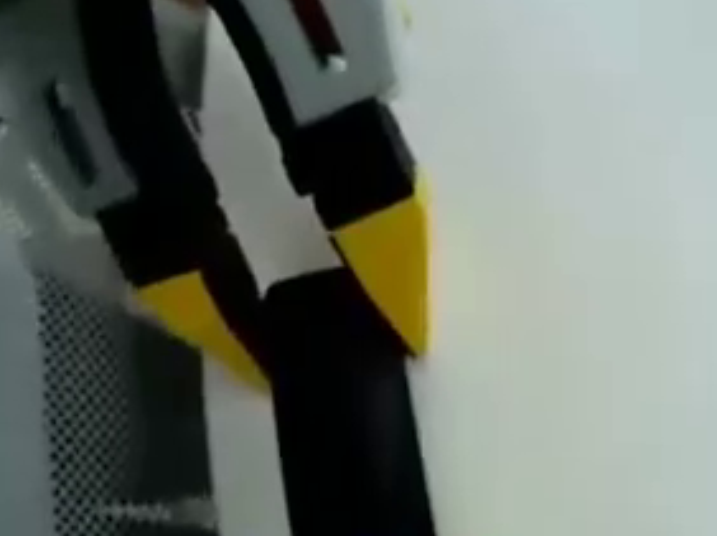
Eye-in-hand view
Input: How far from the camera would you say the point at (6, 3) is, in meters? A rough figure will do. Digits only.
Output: 0.09
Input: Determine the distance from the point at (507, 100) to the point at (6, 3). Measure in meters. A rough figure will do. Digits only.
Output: 0.14
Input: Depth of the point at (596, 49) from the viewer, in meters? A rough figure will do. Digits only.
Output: 0.16
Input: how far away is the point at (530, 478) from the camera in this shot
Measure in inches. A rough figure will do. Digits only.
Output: 5
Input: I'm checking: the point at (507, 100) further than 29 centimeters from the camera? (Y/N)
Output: N.
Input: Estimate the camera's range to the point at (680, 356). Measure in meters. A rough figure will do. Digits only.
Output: 0.12
